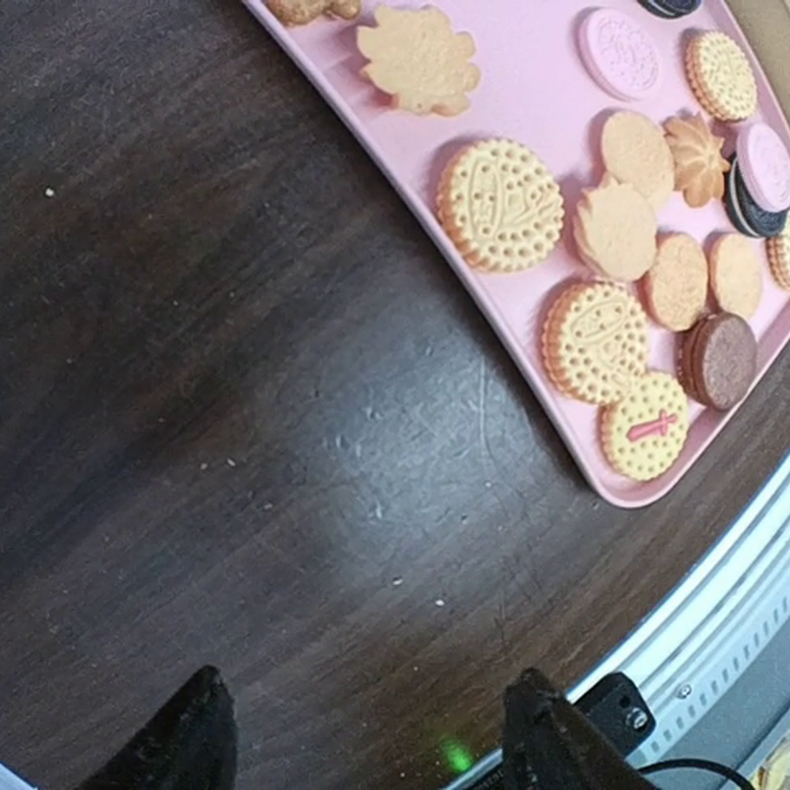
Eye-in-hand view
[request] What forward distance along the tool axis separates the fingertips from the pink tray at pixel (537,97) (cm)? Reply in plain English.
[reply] I'd say 15.5 cm.
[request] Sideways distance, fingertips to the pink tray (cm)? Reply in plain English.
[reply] 6.4 cm right, approximately.
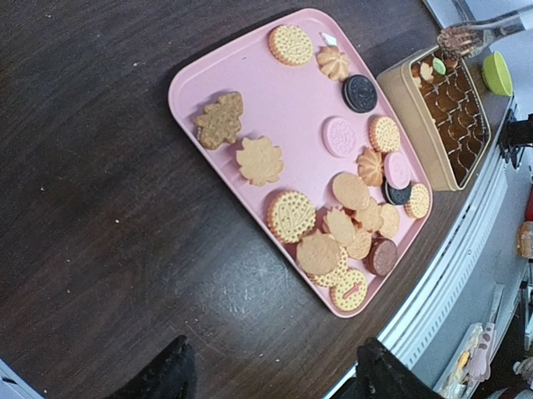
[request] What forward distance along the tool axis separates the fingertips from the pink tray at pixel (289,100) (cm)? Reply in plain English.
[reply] I'd say 21.9 cm.
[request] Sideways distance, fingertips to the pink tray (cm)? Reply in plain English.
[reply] 1.2 cm right, approximately.
